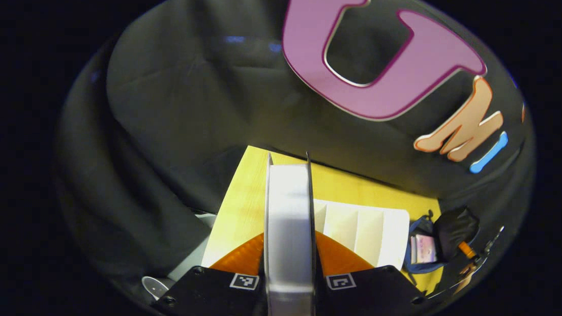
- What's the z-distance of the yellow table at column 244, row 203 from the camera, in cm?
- 44.4 cm
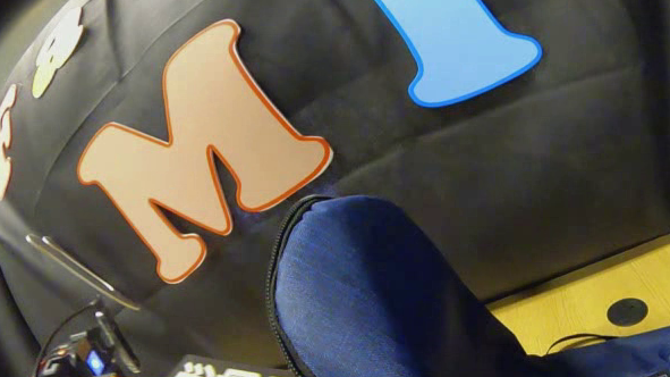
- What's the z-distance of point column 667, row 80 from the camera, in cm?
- 30.0 cm
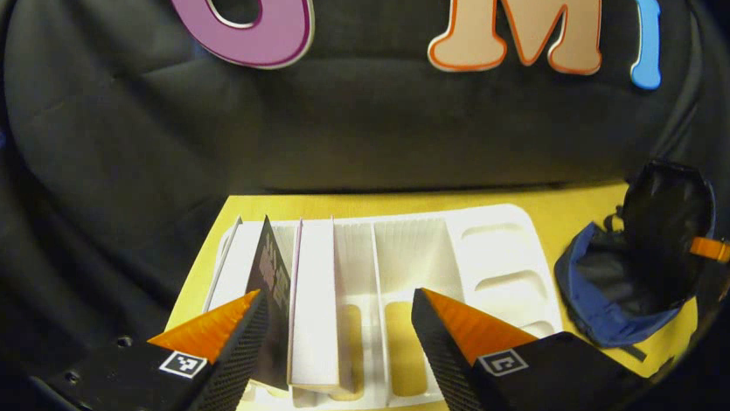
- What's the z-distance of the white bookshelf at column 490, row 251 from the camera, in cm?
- 27.5 cm
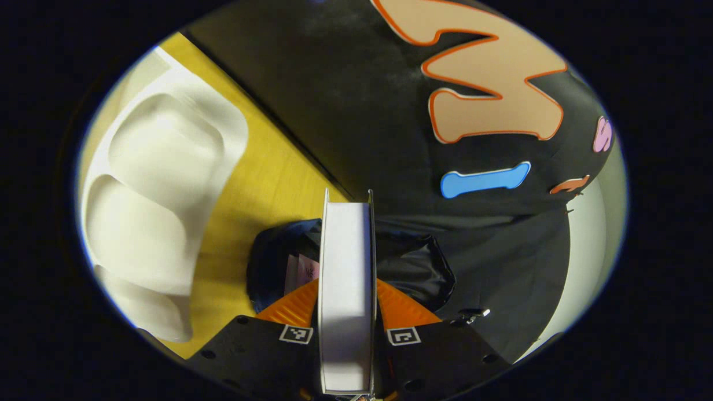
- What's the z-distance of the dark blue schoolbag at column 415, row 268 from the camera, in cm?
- 32.8 cm
